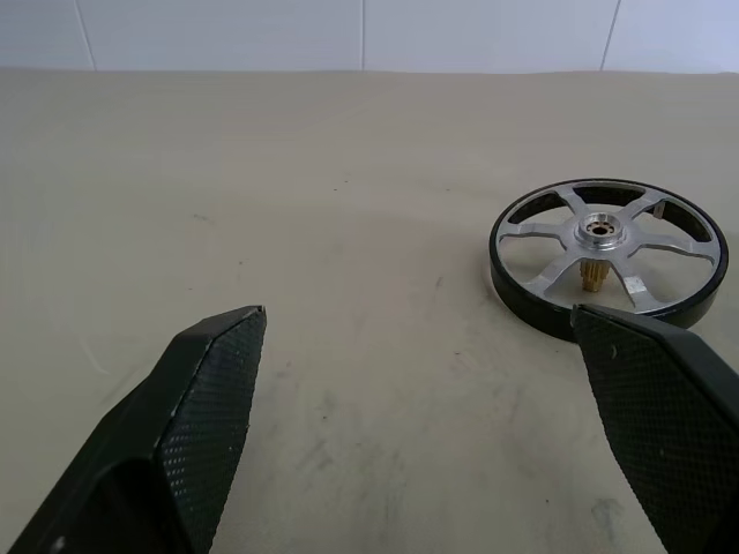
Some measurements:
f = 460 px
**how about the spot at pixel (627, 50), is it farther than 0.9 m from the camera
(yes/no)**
No

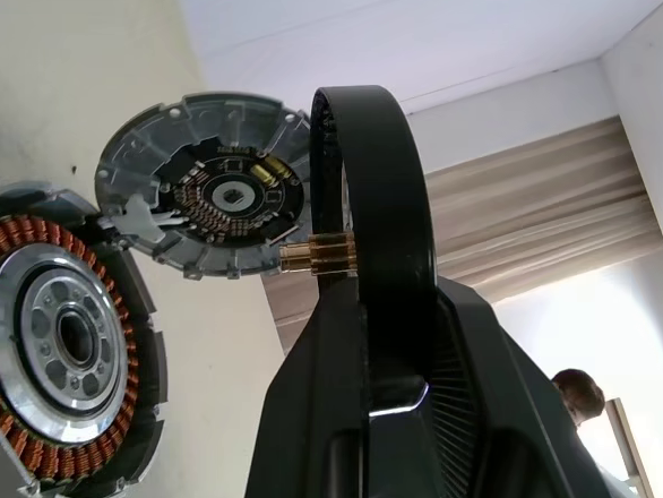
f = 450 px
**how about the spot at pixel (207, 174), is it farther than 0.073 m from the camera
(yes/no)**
Yes

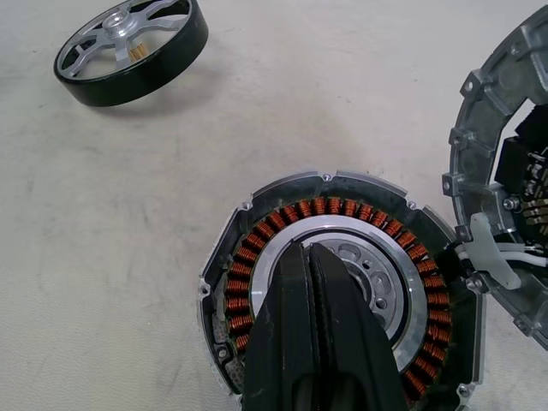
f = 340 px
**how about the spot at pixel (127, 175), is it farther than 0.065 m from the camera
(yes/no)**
Yes

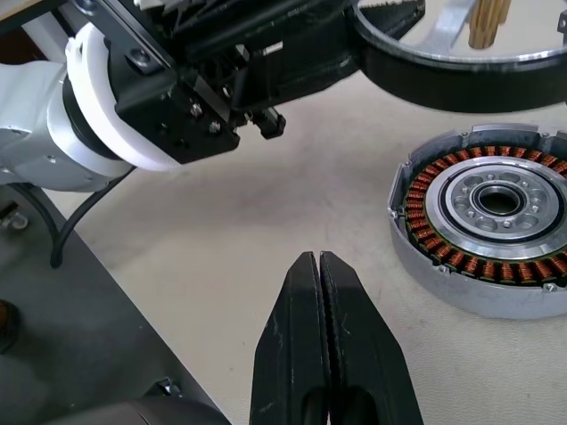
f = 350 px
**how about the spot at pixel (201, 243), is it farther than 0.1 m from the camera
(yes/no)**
Yes

